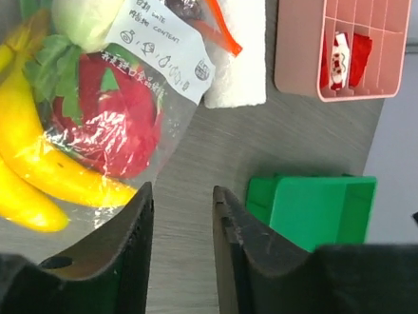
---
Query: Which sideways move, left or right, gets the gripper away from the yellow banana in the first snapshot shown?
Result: Right.
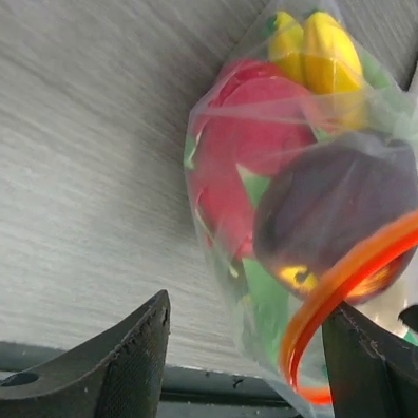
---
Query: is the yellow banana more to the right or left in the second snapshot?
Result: Right.
